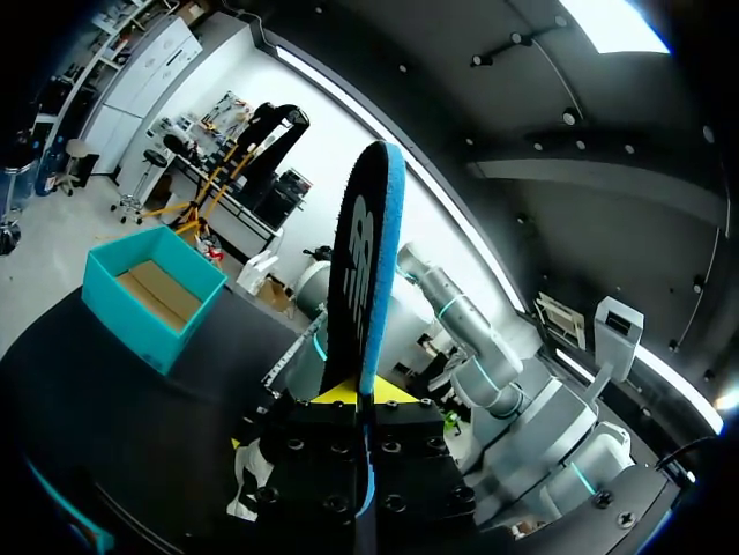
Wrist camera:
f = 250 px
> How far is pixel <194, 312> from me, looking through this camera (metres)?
Around 0.613 m.
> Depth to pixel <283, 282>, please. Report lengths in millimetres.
Around 3216 mm.
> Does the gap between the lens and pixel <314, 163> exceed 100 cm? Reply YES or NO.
YES.
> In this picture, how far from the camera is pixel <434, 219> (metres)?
Around 3.480 m.
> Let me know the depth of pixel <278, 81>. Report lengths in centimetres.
Around 228.5 cm.
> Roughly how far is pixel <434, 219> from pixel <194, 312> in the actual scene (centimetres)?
Around 342.2 cm.
